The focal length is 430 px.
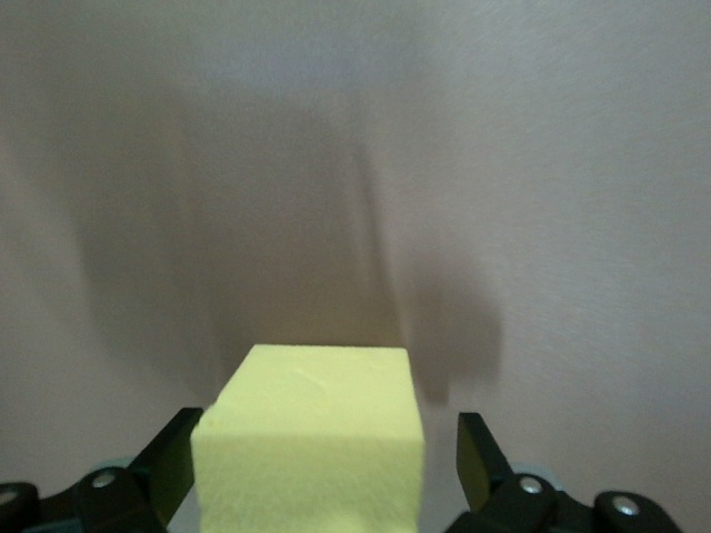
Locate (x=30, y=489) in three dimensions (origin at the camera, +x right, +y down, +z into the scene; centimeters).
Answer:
(-7.3, 4.8, 9.5)

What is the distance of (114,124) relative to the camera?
16.7 cm

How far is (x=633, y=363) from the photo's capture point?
155mm

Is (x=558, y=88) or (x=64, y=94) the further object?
(x=64, y=94)

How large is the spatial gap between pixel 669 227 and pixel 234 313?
161 millimetres

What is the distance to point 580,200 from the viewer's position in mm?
147

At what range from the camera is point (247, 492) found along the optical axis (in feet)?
0.35

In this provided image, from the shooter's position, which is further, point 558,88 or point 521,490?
point 558,88

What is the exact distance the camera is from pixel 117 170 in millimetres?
170

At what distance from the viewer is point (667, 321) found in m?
0.15

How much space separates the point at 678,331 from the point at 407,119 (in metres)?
0.12

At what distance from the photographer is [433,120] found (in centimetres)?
15.0

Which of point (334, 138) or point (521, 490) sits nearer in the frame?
point (521, 490)

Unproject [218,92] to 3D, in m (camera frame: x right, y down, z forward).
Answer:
(-0.052, -0.066, 0.159)

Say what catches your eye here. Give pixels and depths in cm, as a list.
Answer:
- small matte yellow foam cube (317, 439): 10.5 cm

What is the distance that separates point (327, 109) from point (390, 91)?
0.92 inches

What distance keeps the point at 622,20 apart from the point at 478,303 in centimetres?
10.3

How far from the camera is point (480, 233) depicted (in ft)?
0.51
